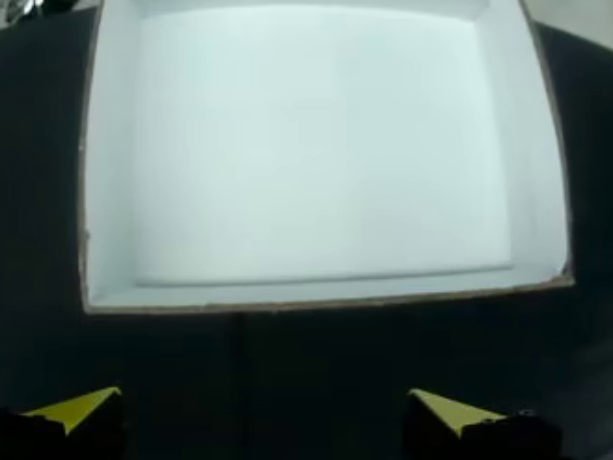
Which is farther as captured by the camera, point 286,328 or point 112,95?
point 286,328

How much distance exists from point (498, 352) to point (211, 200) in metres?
0.327

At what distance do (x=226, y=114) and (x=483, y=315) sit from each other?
1.046 ft

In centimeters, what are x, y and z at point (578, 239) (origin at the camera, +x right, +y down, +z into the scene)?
(32.1, 0.7, 38.3)

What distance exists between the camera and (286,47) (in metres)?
0.358

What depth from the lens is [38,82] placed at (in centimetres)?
33.4

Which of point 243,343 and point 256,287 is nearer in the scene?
point 256,287

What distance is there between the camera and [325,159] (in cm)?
35.6

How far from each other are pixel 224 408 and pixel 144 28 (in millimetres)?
390

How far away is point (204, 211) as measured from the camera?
34.3cm

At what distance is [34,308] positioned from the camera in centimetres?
32.2

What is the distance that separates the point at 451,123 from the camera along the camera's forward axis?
37.1cm

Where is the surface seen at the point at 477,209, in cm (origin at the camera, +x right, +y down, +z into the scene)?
(17.2, -2.2, 36.9)

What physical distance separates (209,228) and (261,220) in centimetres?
4.7

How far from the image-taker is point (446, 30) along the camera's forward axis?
1.239ft

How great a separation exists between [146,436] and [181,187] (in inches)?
9.76

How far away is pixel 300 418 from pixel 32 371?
0.282m

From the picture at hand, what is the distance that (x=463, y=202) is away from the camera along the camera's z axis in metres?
0.368

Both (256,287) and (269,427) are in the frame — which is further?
(269,427)

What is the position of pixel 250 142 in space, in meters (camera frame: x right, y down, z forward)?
(-0.050, -0.080, 0.350)

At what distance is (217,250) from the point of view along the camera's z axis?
342 mm
